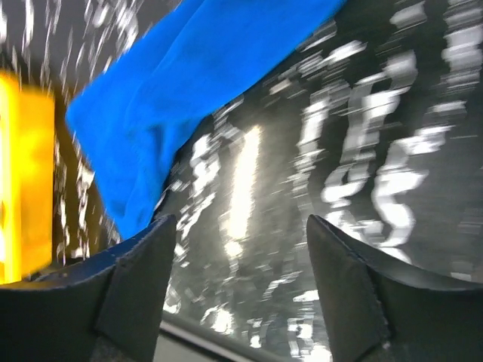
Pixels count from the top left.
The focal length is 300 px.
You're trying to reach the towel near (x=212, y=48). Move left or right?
left
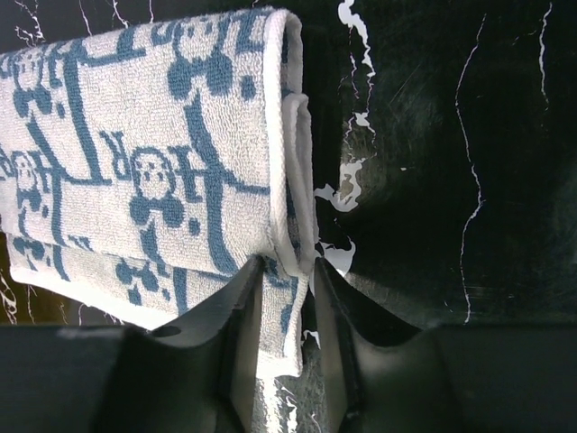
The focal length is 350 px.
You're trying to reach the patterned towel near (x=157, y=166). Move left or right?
left
